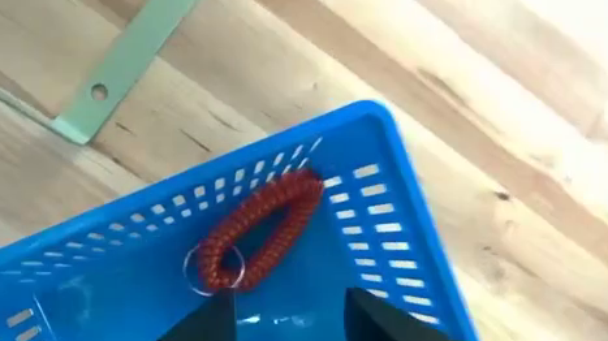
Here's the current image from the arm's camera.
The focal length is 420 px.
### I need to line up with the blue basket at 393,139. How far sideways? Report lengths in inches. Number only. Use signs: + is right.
1.2

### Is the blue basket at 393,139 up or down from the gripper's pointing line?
up

